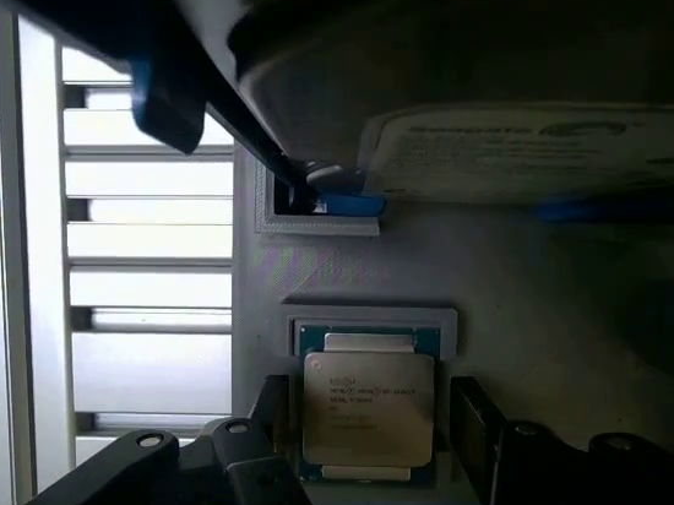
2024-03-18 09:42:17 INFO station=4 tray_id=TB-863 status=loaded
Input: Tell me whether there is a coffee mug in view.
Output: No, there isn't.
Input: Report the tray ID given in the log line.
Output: TB-863
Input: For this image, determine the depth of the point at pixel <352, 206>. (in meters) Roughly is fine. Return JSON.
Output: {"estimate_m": 0.15}
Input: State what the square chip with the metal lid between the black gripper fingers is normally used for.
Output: It carries out a computer's instructions and calculations.
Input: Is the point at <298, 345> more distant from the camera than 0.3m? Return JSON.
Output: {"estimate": false}
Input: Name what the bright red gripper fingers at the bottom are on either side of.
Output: The fingers are black, not red; they're on either side of a processor.
